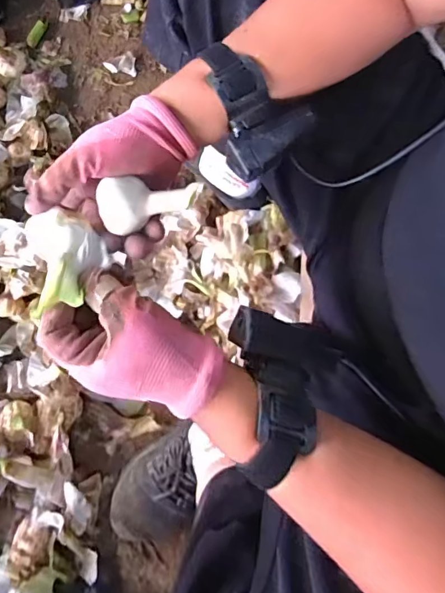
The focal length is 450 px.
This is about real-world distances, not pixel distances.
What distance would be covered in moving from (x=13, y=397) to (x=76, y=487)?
0.140 m

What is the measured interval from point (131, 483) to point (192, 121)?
505 mm

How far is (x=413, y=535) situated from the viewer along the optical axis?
13.34 inches

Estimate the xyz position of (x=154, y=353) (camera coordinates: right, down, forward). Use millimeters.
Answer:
(-48, 32, 318)

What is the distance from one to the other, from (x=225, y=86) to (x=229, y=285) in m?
0.388

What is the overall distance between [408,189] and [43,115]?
22.40 inches

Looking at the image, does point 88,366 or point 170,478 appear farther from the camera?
point 170,478

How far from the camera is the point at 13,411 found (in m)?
0.646

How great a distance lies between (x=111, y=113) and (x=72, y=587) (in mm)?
660

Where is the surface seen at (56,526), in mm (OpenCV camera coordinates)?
(-218, 268, 642)

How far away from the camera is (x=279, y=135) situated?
0.336 meters

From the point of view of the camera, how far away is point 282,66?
1.045ft

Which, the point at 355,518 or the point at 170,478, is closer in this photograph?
the point at 355,518

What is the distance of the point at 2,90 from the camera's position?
2.119 feet

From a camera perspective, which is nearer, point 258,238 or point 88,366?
point 88,366

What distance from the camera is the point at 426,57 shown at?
1.359ft

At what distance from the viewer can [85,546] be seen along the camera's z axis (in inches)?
26.90

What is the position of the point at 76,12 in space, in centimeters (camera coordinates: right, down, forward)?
(-25.3, -50.6, 67.0)

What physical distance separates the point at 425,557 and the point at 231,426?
114mm

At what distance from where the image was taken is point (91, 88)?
2.282 feet

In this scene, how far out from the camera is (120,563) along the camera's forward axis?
0.707 metres
